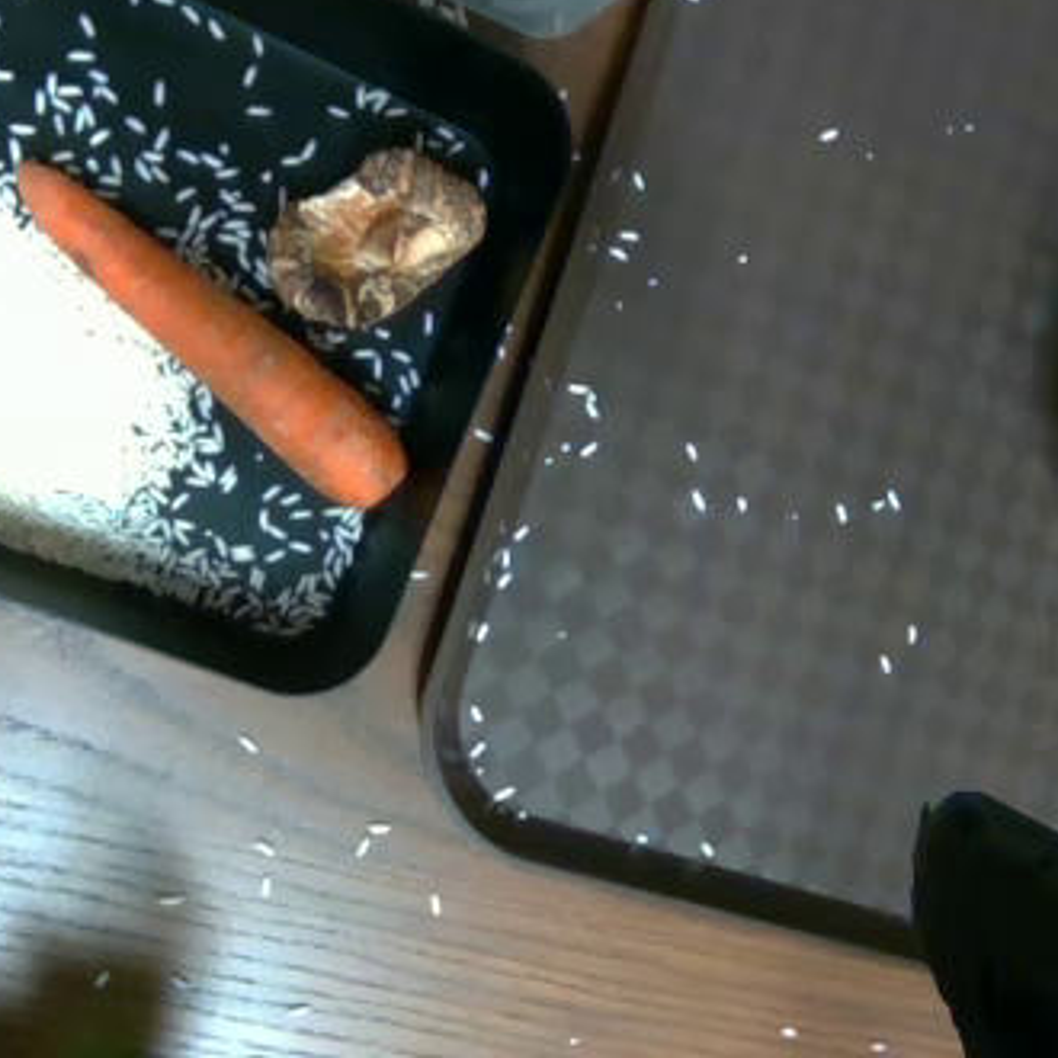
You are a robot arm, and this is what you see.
Input: I'm about to grab the orange carrot at (299, 405). How wide is it? Measure in cm.
Output: 2 cm
Input: Report the depth value at the orange carrot at (299, 405).
A. 29 cm
B. 51 cm
Output: A
